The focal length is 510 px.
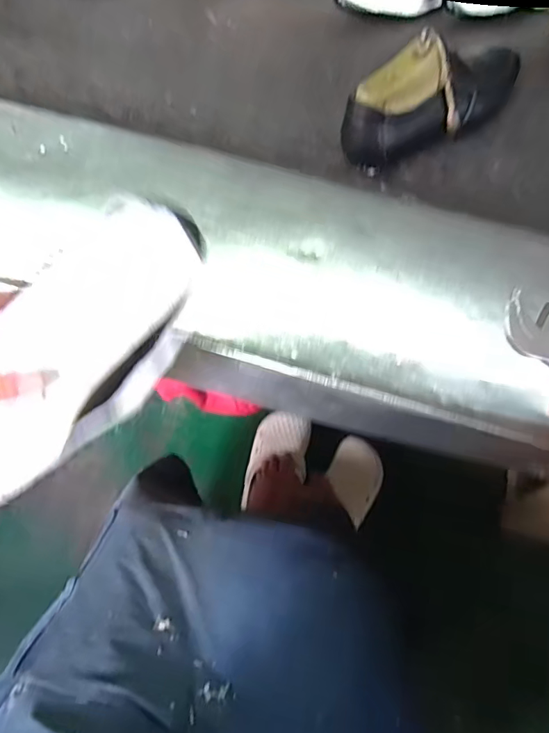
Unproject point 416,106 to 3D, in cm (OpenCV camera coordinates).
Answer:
(15.4, -28.2, 55.0)

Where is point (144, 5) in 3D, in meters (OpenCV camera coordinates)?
(-0.182, -0.504, 0.707)

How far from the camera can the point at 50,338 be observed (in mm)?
333

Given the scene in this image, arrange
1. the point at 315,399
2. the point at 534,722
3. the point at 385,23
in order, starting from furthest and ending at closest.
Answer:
the point at 534,722 > the point at 385,23 > the point at 315,399

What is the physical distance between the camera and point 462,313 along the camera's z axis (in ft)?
1.50

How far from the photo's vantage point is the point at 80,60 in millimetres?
657

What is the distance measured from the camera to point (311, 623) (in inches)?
20.05

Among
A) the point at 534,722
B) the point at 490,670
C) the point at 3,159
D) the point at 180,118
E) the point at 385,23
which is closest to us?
the point at 3,159

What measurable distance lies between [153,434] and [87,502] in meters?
0.19

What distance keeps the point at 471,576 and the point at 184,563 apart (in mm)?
680

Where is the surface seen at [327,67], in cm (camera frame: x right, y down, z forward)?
(7.0, -39.3, 66.7)

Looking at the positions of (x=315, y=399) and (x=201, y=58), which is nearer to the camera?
(x=315, y=399)

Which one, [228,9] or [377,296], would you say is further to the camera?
[228,9]

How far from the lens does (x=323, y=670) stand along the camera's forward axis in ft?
1.58

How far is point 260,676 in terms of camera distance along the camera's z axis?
497mm

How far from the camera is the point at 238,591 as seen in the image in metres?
0.55

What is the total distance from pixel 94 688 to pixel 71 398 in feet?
0.95

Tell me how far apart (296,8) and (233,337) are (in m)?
0.56

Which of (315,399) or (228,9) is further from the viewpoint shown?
(228,9)

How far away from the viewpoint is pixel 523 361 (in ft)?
1.40

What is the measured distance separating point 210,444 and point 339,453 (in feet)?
0.91

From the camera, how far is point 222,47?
67.6cm

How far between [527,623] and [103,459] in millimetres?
858
